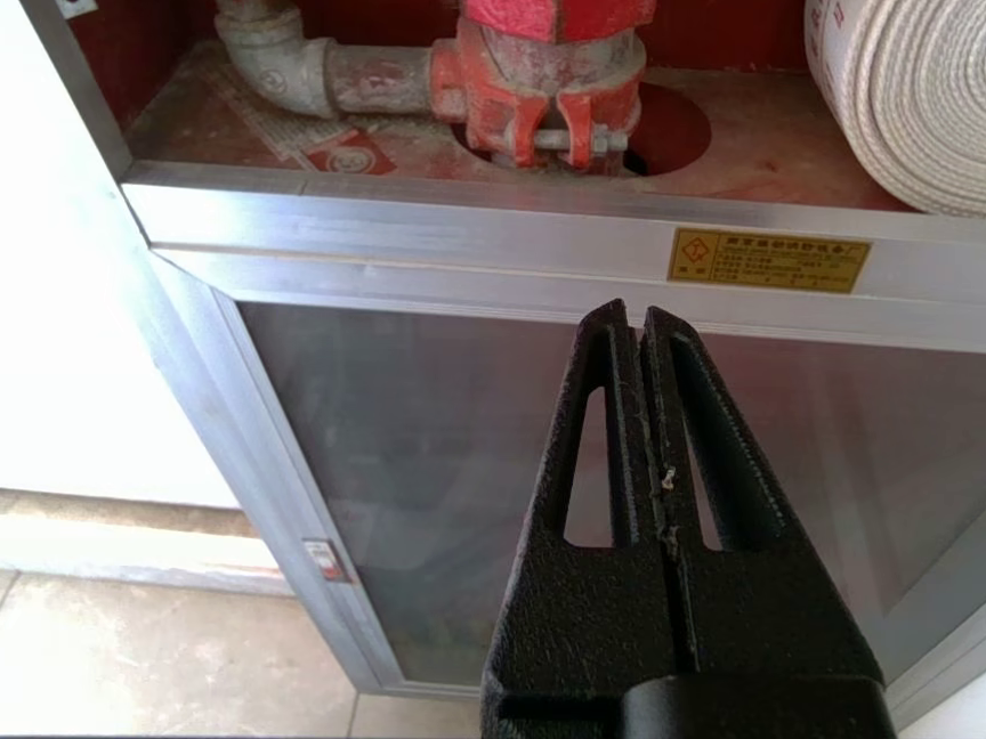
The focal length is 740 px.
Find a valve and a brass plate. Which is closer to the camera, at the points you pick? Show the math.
Valve: at (552, 6), depth ≈ 32.0 cm
Brass plate: at (767, 259), depth ≈ 36.1 cm
Comparison: 32.0 < 36.1
Closer to the camera: valve
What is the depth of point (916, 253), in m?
0.352
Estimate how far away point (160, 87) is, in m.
0.429
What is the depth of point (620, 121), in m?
0.378
